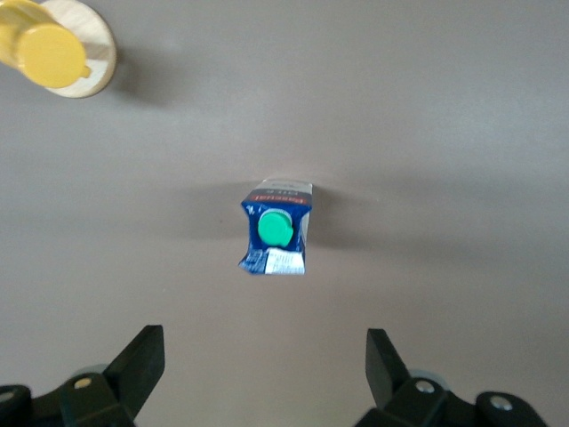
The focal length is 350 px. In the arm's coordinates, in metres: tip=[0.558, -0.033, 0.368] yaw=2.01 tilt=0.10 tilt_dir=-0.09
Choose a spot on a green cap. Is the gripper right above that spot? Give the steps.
Green cap: at (276, 224)
Spot straight below the gripper: (286, 249)
Gap right in the picture: about -0.009 m
Gap up in the picture: about 0.025 m
Picture right, in the arm's axes = (cos(yaw), sin(yaw)) = (cos(2.01), sin(2.01)) = (-0.425, 0.905)
Picture up, in the arm's axes = (-sin(yaw), cos(yaw)) = (-0.905, -0.425)
Move = gap right * picture right + gap up * picture up = -0.009 * (-0.425, 0.905) + 0.025 * (-0.905, -0.425) = (-0.019, -0.019) m
New position = tip + move = (0.558, -0.033) + (-0.019, -0.019) = (0.539, -0.052) m
Distance to move = sqrt((-0.019)^2 + (-0.019)^2) = 0.027 m
Lined up (within 0.02 m)? 0.027 >= 0.02, so no
